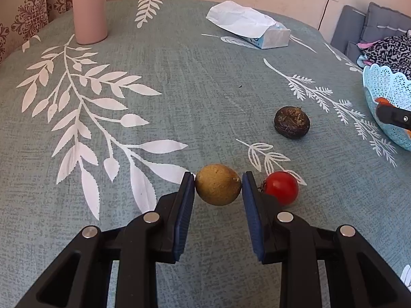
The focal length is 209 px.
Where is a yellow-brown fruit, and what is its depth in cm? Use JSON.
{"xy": [218, 185], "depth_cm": 11.4}
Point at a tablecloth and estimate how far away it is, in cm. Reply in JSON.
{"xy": [166, 90], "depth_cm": 23.9}
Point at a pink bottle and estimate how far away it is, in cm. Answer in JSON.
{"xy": [88, 0], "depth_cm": 25.3}
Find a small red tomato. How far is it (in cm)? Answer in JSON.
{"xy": [280, 187], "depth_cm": 14.5}
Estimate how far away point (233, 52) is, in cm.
33.3
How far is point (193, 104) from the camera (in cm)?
22.8
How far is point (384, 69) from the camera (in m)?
0.314
